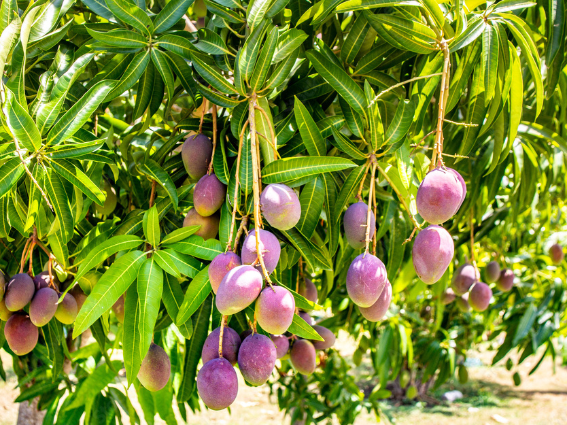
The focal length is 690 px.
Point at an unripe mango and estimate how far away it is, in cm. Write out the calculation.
Location: (155, 368)
Edge pixels: (151, 391), (158, 345)
Span in pixels = √((158 - 151)² + (391 - 345)²) = 47 px
Physical span ≈ 9.9 cm
Depth = focal length · physical span / span in pixels = 690 · 9.9 / 47 = 145.3 cm
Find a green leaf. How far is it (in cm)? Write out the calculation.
Location: (141, 317)
Edge pixels: (128, 382), (153, 258)
Span in pixels = √((153 - 128)² + (382 - 258)²) = 126 px
Physical span ≈ 24.3 cm
Depth = focal length · physical span / span in pixels = 690 · 24.3 / 126 = 133.1 cm
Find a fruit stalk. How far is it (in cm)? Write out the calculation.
Location: (257, 182)
Edge pixels: (253, 94), (255, 331)
Span in pixels = √((255 - 253)² + (331 - 94)²) = 237 px
Physical span ≈ 43.1 cm
Depth = focal length · physical span / span in pixels = 690 · 43.1 / 237 = 125.5 cm
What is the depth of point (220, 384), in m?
1.281
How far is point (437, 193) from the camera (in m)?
1.280
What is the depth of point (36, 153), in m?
1.398
